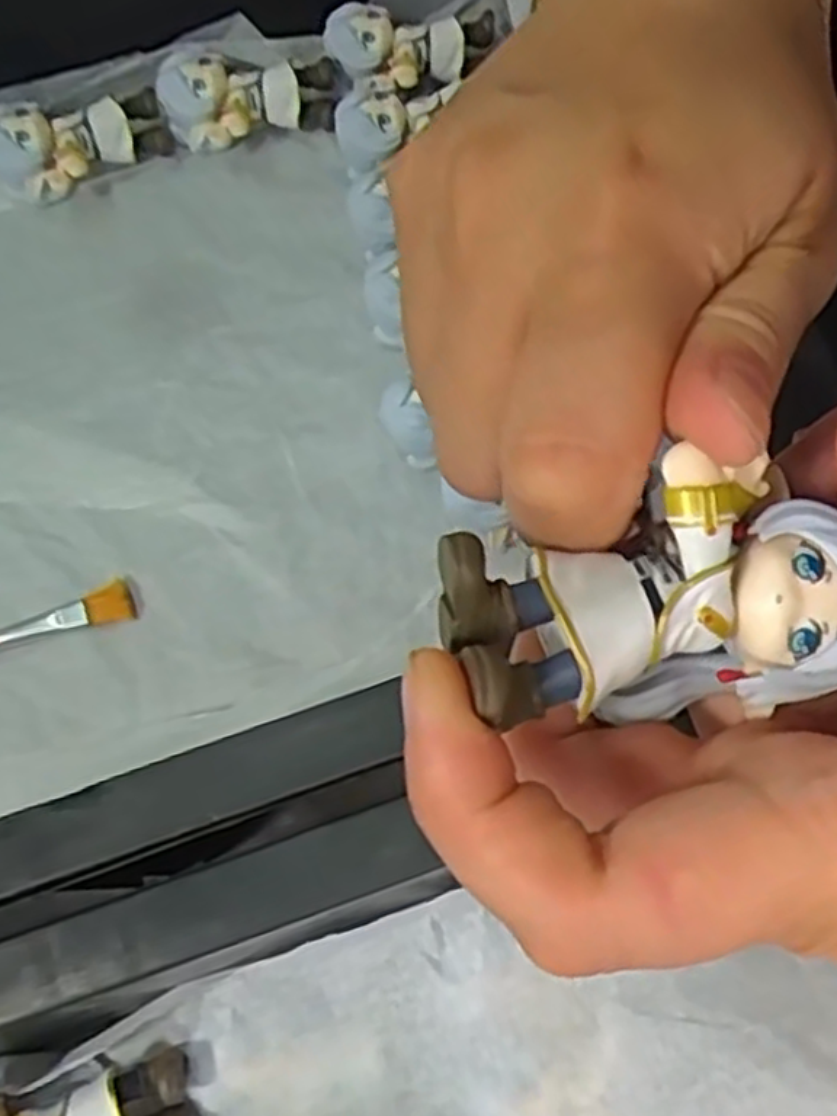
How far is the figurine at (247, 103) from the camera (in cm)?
35.6
